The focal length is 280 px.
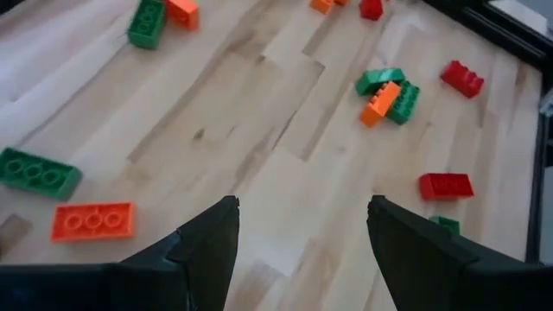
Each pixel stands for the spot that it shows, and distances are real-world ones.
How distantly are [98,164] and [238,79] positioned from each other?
0.20m

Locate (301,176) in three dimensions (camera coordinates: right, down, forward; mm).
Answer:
(27, 22, 343)

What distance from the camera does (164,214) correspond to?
0.29 m

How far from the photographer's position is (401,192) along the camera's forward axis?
0.37 m

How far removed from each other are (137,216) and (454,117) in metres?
0.47

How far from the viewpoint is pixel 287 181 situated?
0.34 meters

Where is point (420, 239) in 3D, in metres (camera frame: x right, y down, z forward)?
(0.036, 0.021, 0.071)

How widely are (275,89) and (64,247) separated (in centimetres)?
29.2

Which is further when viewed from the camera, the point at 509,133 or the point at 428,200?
the point at 509,133

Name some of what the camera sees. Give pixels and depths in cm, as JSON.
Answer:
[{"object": "orange block", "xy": [92, 219], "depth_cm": 25.7}]

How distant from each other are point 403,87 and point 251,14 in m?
0.25

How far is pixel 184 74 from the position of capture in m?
0.36

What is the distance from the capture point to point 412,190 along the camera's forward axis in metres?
0.37

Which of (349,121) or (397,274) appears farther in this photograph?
(349,121)

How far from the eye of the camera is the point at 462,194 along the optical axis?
0.36 m

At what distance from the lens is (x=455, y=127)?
0.43 m

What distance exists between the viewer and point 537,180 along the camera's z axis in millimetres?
430

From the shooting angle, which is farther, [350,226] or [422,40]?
[422,40]
